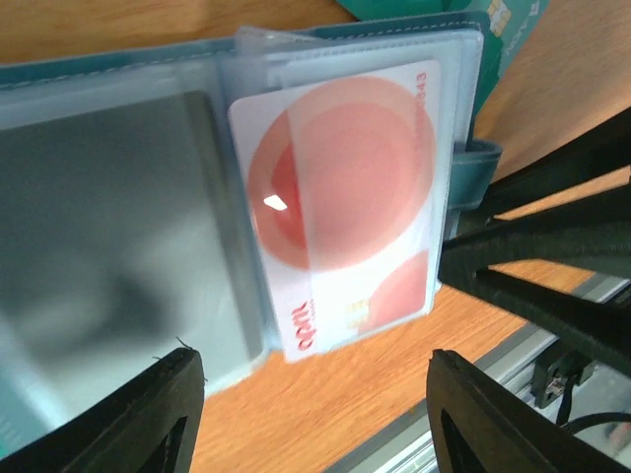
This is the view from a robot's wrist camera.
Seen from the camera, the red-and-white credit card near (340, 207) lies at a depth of 4.0 in.
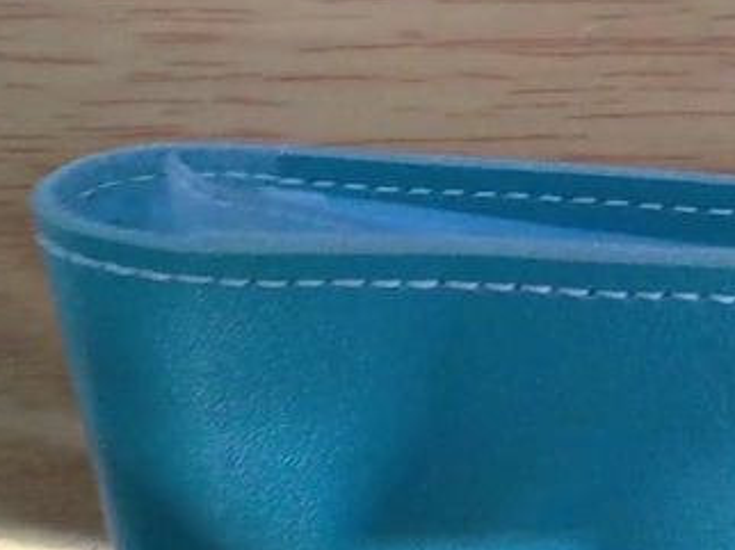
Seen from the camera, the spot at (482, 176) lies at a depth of 3.3 in.
